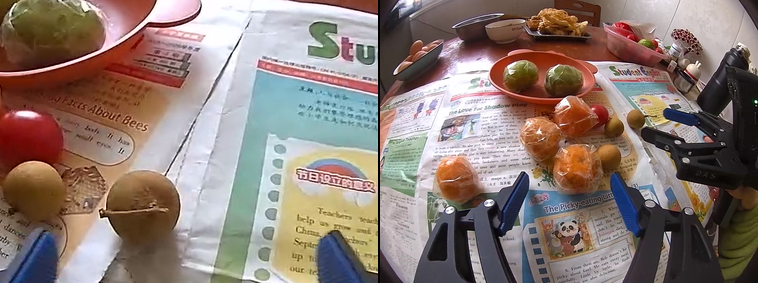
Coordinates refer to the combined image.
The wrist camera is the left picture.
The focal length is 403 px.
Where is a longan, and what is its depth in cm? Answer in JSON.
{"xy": [141, 205], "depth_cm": 13.2}
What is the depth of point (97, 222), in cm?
15.1
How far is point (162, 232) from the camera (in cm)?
13.5
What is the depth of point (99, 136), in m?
0.180
